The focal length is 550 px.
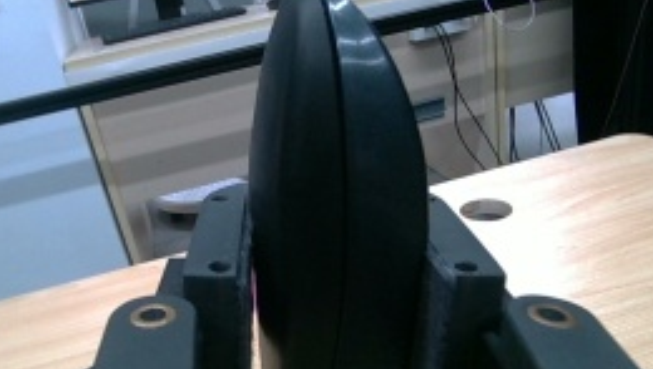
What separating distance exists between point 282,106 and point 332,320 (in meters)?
0.033

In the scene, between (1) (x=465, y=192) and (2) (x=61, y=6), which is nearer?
(1) (x=465, y=192)

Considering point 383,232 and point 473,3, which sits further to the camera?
point 473,3

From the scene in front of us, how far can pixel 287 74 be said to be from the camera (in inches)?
3.19

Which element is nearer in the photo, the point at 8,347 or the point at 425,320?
the point at 425,320

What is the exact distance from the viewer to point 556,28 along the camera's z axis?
1.680 meters

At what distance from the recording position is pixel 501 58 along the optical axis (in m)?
1.659

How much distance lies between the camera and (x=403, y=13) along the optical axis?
48.42 inches

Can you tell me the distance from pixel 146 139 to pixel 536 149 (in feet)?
3.992

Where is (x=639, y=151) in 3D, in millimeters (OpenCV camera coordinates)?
(342, -36, 644)

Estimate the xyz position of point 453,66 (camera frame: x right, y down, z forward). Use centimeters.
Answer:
(35.9, -34.0, 163.1)

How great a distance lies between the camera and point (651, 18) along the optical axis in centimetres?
130.5

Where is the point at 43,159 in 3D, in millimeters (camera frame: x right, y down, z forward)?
(-734, -66, 1342)

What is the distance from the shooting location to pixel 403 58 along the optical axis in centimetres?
159.0

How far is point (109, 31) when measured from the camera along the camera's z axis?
1.986 meters

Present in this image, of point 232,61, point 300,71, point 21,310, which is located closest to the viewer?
point 300,71

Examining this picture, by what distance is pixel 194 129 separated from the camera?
59.50 inches

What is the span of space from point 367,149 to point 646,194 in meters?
0.554

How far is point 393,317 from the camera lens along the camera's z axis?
0.085m

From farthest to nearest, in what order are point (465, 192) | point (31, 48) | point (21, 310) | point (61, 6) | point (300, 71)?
point (61, 6) > point (31, 48) > point (465, 192) > point (21, 310) > point (300, 71)

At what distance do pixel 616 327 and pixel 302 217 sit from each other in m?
0.373

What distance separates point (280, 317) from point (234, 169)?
1.545 metres

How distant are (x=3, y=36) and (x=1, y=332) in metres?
1.003
